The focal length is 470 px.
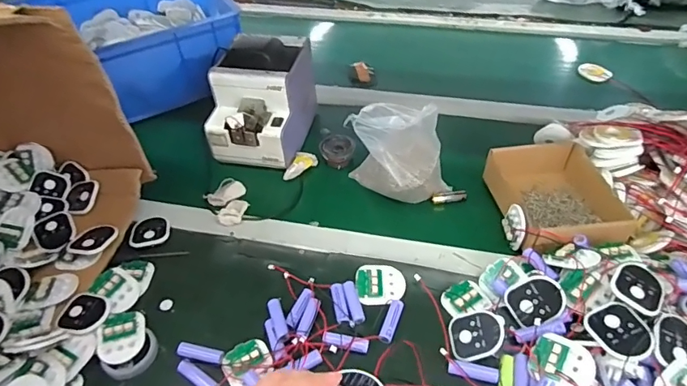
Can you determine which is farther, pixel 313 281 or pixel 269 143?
pixel 269 143

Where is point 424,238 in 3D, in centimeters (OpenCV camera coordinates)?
(11.0, 6.2, 63.5)

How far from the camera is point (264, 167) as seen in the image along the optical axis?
0.725m

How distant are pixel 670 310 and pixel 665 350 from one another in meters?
0.051

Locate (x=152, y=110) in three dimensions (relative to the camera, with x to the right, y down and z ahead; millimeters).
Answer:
(-334, -144, 824)

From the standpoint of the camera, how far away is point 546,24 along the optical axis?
3.356ft

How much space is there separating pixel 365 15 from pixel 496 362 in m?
0.838

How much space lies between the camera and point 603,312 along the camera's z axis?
47.2 cm

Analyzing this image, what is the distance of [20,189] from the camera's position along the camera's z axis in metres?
0.655

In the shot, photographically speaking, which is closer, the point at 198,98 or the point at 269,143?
the point at 269,143

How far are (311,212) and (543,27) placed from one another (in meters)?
0.707

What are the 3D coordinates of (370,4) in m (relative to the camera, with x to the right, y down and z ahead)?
(0.065, -0.451, 1.129)

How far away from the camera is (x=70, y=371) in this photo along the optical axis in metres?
0.491

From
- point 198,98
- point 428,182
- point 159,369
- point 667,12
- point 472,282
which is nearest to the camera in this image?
point 159,369

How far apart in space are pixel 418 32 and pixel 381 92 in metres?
0.244

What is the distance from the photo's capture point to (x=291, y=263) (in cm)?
59.5

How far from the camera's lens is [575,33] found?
0.987m

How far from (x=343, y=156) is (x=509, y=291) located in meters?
0.320

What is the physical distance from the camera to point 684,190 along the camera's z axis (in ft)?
1.875

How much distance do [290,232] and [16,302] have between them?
0.330m

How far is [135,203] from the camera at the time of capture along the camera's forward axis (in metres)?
0.632

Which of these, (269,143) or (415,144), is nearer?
(415,144)

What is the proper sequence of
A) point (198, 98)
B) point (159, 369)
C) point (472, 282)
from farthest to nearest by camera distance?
point (198, 98) → point (472, 282) → point (159, 369)
